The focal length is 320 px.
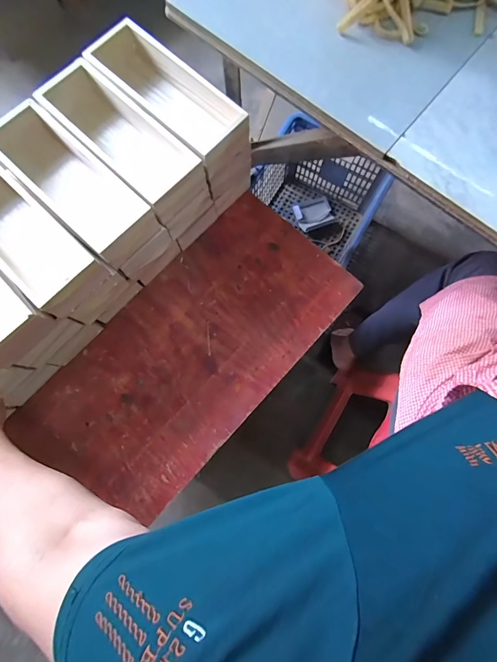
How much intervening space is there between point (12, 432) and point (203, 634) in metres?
0.619

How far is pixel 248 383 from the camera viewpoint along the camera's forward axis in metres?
0.604

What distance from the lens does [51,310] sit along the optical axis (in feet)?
1.521

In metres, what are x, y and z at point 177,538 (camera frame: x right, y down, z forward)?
(-0.042, 0.124, 0.192)

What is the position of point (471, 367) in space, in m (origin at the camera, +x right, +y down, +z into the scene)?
(0.281, 0.046, 0.405)

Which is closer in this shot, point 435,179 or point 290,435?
point 435,179

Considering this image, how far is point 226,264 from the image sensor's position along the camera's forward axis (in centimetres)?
65.1

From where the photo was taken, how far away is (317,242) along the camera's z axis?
112.8 cm

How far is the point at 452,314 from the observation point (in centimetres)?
52.1

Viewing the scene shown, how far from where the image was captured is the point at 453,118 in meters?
0.432

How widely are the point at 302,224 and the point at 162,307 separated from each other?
2.298 feet

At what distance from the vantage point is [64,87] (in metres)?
0.529

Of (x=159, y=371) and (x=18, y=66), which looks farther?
(x=18, y=66)

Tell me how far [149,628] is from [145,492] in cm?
46.1

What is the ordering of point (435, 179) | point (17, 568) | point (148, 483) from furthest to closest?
point (148, 483) → point (435, 179) → point (17, 568)

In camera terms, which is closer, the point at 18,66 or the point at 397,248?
the point at 397,248

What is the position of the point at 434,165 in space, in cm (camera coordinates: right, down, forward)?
(24.1, -21.5, 41.8)

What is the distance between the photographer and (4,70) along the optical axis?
1.288m

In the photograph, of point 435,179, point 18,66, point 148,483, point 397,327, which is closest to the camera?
point 435,179

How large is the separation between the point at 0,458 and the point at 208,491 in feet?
2.342

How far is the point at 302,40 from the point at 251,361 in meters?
0.501

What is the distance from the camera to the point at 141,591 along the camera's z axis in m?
0.167

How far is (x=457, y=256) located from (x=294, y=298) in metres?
0.720
